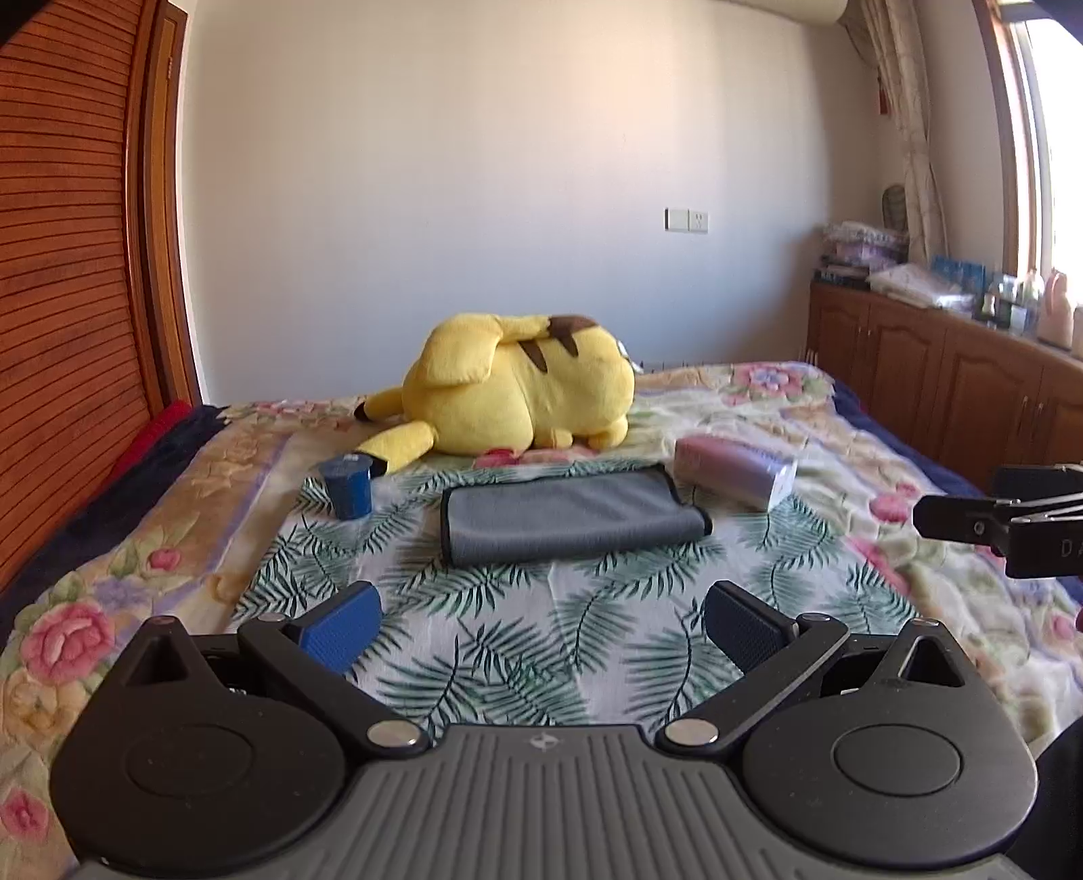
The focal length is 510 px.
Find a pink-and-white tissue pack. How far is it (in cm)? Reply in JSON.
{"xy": [736, 471], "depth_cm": 60.3}
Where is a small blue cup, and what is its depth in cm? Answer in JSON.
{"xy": [349, 485], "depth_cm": 55.9}
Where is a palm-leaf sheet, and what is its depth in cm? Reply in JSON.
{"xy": [515, 648], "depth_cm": 39.5}
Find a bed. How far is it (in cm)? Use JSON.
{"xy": [136, 542], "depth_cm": 46.4}
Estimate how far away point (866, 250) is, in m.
1.44
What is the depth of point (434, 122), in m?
1.38
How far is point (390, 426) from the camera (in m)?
0.90
